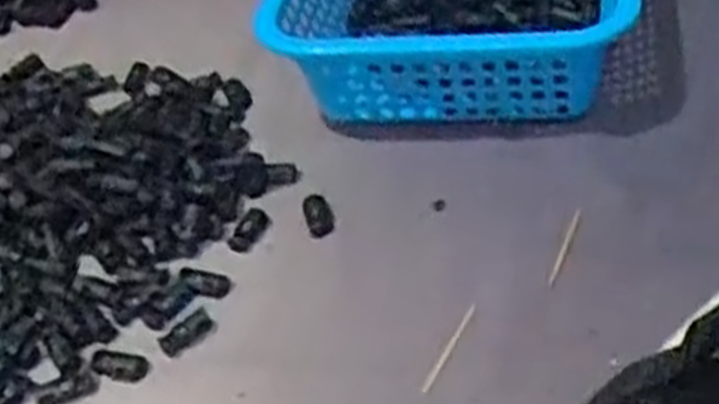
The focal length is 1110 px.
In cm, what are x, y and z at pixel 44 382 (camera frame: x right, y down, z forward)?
(-15.4, 8.8, 56.5)

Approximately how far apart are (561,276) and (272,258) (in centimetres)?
15.5

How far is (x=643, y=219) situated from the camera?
0.594 metres

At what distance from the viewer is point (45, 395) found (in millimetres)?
558

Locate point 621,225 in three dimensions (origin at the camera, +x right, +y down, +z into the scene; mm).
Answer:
(141, 13, 589)

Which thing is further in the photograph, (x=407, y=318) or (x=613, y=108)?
(x=613, y=108)

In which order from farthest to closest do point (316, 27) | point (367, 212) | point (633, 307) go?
1. point (316, 27)
2. point (367, 212)
3. point (633, 307)

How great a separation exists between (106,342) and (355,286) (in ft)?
0.423

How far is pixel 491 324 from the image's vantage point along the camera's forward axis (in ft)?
1.829

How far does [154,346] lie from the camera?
1.882 feet

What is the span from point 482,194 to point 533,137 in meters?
0.055

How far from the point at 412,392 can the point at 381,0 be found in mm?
328

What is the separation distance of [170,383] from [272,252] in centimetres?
9.2

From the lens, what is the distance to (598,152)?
64.2cm

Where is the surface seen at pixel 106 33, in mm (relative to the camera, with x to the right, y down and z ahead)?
(-189, -127, 845)

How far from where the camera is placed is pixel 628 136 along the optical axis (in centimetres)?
65.9

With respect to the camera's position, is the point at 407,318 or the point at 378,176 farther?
the point at 378,176

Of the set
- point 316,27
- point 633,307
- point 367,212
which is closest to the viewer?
point 633,307

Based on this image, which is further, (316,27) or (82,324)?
(316,27)

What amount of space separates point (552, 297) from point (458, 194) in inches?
3.62

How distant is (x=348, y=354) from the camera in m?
0.550

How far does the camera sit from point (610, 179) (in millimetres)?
629

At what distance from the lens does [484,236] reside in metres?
0.607
